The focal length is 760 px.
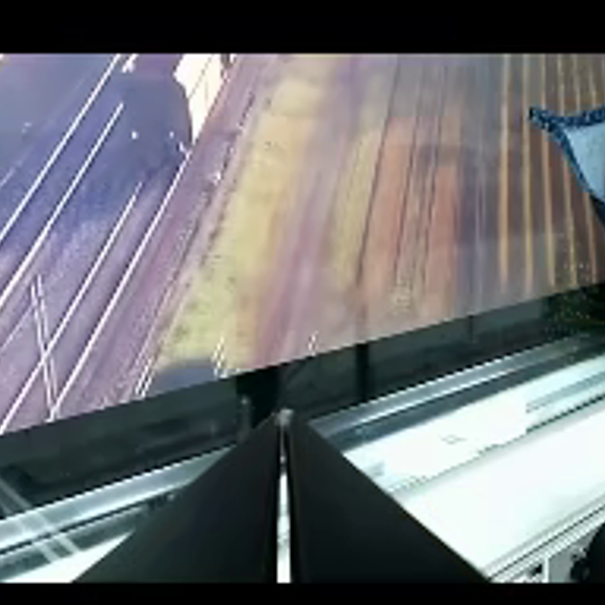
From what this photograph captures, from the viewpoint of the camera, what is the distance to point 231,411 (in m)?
0.369

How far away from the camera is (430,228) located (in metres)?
0.455

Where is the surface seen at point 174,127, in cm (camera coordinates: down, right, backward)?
(-7.8, -5.7, -33.7)

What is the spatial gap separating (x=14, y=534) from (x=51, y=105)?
174mm

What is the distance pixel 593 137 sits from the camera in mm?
557

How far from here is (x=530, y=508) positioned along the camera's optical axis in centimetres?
54.5

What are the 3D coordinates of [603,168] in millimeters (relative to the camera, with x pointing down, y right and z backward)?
(-98, 219, -569)

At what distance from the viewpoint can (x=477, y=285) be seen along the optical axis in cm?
48.9

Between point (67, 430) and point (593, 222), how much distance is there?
1.390 feet

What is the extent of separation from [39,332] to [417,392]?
0.784 ft

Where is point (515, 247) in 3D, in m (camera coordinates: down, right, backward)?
(-0.037, 0.141, -0.513)

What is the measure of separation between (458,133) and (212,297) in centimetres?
20.0

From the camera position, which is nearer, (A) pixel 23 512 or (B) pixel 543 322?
(A) pixel 23 512

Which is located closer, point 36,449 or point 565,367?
point 36,449

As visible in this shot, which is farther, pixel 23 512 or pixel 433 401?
pixel 433 401

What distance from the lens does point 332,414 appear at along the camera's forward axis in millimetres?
413

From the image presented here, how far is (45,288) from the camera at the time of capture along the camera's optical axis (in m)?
0.303

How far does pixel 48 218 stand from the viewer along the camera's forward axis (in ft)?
0.990

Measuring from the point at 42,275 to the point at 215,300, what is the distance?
0.281ft

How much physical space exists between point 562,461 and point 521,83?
0.894ft

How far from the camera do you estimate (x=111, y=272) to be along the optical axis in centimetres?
32.2
